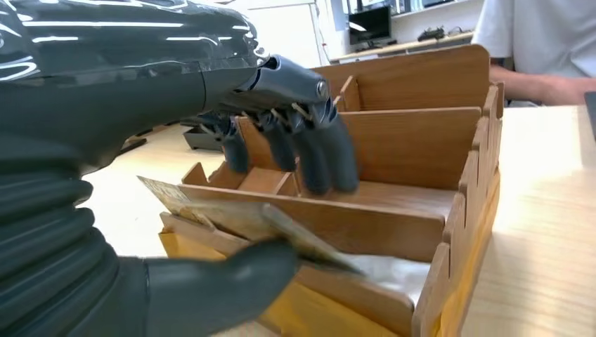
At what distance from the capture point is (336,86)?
0.25 metres
